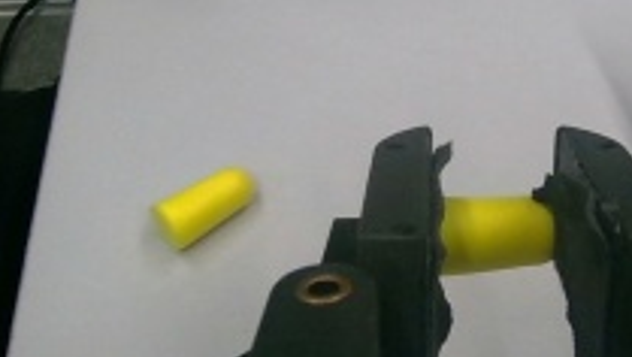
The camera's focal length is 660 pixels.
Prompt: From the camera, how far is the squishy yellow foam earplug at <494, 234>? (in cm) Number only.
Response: 9

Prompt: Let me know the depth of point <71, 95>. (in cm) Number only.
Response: 20

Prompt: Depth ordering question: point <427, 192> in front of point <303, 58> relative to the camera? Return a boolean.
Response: True

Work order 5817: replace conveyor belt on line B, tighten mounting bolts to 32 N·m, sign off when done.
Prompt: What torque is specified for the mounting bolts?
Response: The mounting bolts should be tightened to 32 N·m.

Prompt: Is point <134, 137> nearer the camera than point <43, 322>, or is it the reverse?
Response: point <43, 322>

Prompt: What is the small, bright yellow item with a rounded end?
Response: It looks like an earplug.

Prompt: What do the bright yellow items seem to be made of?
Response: Soft foam

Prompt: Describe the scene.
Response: A dark gripper holds a yellow foam earplug between its two jaws. Another yellow earplug lies to the left on a plain white surface. A dark area shows along the left edge of the photo.

